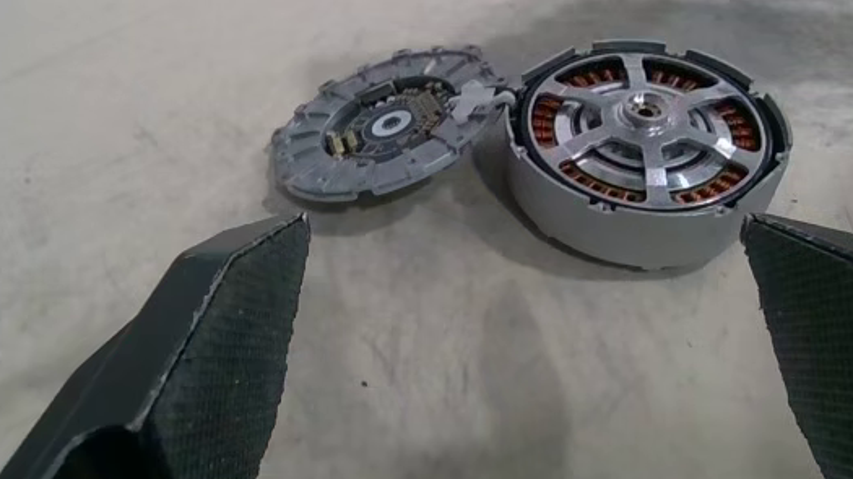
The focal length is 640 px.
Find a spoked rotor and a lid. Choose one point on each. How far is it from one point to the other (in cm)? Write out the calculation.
Spoked rotor: pixel (647, 122), depth ≈ 19.7 cm
Lid: pixel (381, 125), depth ≈ 23.1 cm
Gap across the image ≈ 8.7 cm
Depth gap = 23.1 − 19.7 = 3.4 cm
Straight-line distance = √(gap across the image² + depth gap²) = √(8.7² + 3.4²) = 9.3 cm
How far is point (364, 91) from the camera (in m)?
0.247
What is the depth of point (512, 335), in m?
0.184
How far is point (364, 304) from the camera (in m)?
0.192
